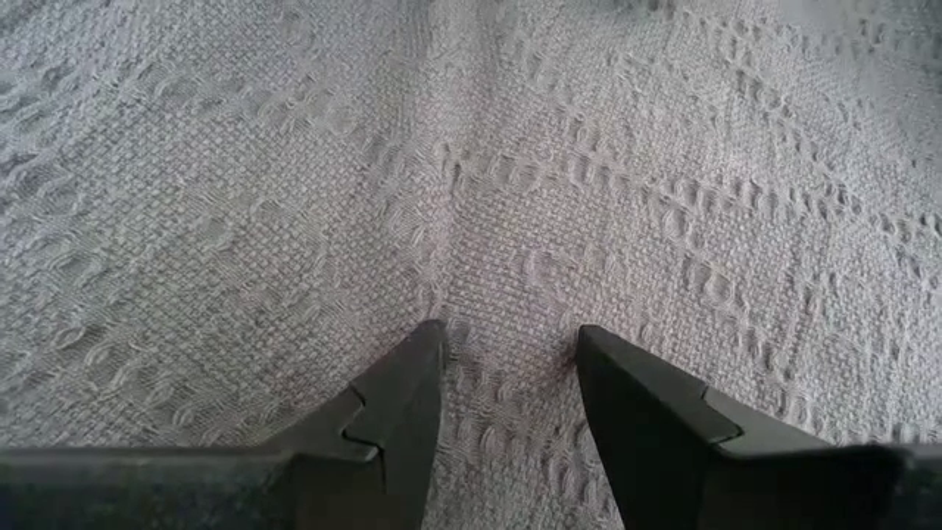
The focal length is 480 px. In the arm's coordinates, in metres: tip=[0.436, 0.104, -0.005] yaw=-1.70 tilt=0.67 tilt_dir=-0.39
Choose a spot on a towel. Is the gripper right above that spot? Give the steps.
Towel: at (486, 315)
Where the gripper would land: (515, 349)
Error right in the picture ≈ -0.007 m
Error up in the picture ≈ 0.007 m
Picture right, in the arm's axes = (cos(yaw), sin(yaw)) = (cos(-1.70), sin(-1.70)) = (-0.129, -0.992)
Picture up, in the arm's axes = (-sin(yaw), cos(yaw)) = (0.992, -0.129)
Move = error right × picture right + error up × picture up = -0.007 × (-0.129, -0.992) + 0.007 × (0.992, -0.129) = (0.008, 0.006) m
New position = tip + move = (0.436, 0.104) + (0.008, 0.006) = (0.444, 0.110) m
Distance to move = √(0.008² + 0.006²) = 0.010 m
Lined up (within 0.02 m)? 0.010 < 0.02, so yes
